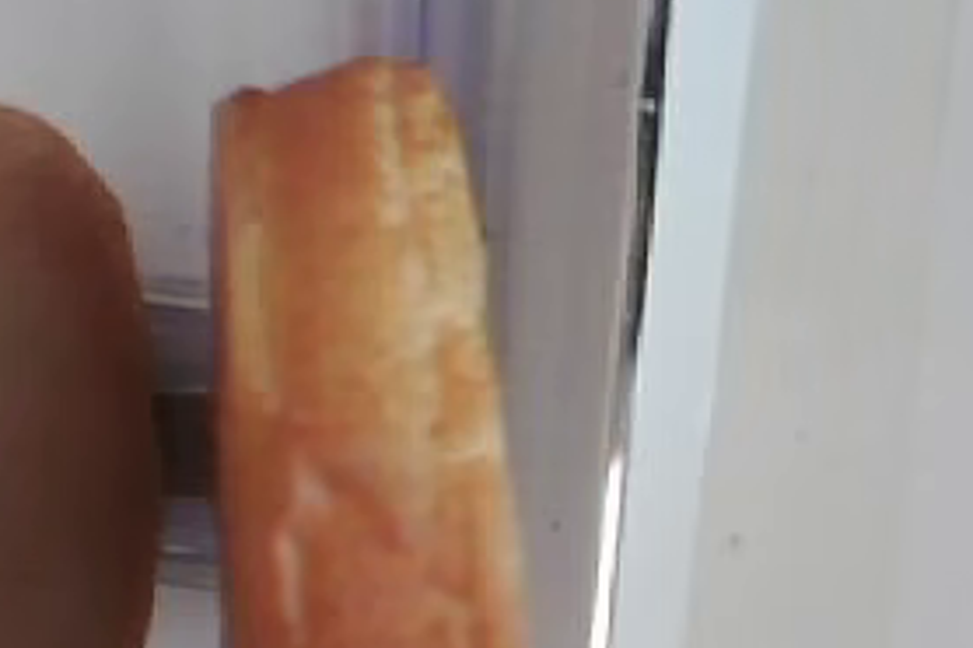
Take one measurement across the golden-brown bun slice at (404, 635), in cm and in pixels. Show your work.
Actual size ~ 1.9 cm
Opposite edges: (229, 643), (523, 631)
Size in the image = sqrt((523 - 229)**2 + (643 - 631)**2) = 294 px
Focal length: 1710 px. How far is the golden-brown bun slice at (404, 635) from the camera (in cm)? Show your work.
Depth = focal length * actual size / size in the image = 1710 * 1.9 / 294 = 11.1 cm
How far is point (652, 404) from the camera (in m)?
0.196
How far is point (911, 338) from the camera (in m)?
0.191
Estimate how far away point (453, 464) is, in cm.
10.9
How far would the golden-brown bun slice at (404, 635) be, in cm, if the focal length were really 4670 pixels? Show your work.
Depth = focal length * actual size / size in the image = 4670 * 1.9 / 294 = 30.2 cm
